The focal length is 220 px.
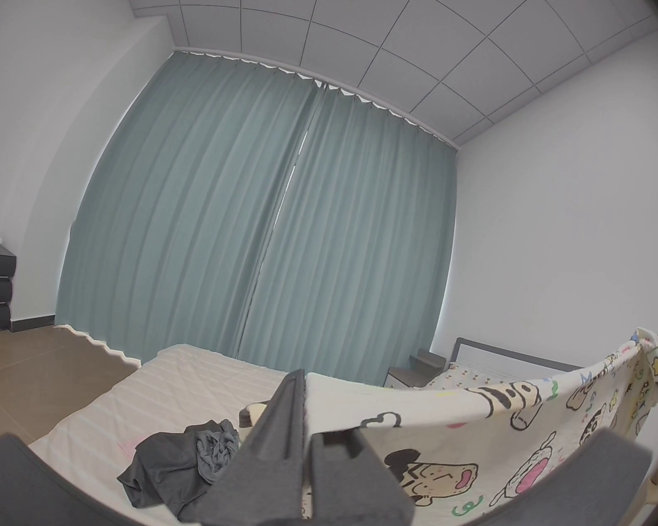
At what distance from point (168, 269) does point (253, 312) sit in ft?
2.24

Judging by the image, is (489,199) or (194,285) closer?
(194,285)

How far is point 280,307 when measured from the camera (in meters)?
1.47

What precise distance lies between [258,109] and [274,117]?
163 millimetres

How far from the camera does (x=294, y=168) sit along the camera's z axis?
1.58 metres

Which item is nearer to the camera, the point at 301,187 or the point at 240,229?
the point at 240,229

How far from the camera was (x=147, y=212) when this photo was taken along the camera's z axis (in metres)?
1.23

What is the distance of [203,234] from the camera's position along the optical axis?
4.425 feet

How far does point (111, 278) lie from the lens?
3.651 feet

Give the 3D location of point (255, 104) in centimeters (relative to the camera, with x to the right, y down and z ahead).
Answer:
(-59.4, -136.9, 152.4)

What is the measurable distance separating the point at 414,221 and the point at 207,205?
1727 mm

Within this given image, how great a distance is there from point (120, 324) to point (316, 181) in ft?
6.19

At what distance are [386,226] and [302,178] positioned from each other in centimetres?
80.1

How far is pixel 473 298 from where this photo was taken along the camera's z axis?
160.6 cm

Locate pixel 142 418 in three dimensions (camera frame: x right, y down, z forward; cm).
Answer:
(-53.9, 46.8, 40.2)

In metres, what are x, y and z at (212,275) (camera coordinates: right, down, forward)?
(-0.797, 0.088, 1.350)

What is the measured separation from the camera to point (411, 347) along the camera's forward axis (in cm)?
186.7

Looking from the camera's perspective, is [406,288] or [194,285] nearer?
[194,285]

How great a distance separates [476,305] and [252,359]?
1770mm

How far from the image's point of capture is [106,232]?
3.635 feet

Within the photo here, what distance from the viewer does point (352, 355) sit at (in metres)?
1.63
